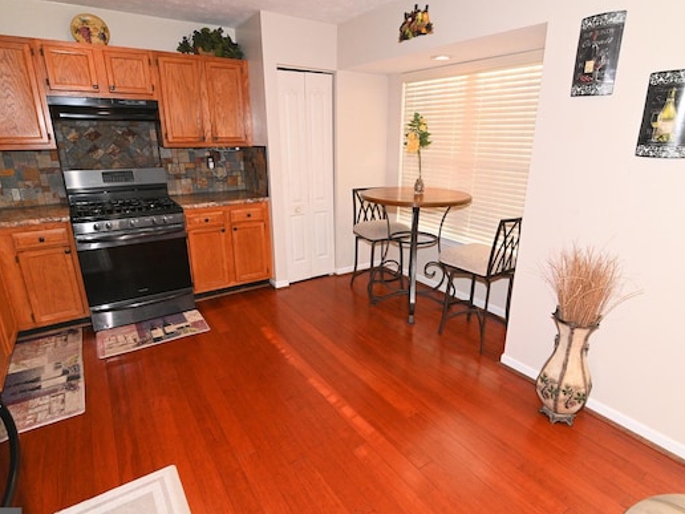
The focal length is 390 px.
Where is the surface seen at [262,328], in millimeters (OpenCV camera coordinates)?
(-660, 592, 3262)

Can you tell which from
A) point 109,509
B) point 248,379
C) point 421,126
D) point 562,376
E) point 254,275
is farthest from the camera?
point 254,275

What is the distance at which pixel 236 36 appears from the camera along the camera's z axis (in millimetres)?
3873

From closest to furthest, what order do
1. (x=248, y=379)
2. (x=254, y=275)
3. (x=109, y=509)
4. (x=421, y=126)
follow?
(x=109, y=509) → (x=248, y=379) → (x=421, y=126) → (x=254, y=275)

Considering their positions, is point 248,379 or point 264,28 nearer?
point 248,379

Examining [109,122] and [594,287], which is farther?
[109,122]

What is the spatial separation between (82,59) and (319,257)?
2.62 m

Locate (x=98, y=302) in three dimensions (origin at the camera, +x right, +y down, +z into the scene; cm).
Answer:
(-194, 36, 319)

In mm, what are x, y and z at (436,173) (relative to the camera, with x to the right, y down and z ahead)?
(925, -824, 3820)

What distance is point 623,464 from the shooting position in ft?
6.12

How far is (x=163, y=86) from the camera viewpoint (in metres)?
3.40

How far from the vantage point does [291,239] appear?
4.05m

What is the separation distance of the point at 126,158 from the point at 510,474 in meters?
3.85

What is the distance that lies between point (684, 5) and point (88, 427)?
11.5ft

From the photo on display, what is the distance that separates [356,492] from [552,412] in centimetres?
118

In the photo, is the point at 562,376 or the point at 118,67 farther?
the point at 118,67

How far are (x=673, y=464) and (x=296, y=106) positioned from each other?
3686 mm

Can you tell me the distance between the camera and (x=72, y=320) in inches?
129

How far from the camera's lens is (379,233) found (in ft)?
11.8

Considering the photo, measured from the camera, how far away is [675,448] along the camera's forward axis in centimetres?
190

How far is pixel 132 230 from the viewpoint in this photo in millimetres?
3176

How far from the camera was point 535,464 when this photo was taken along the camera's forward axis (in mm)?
1881

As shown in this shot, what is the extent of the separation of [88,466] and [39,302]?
5.71ft
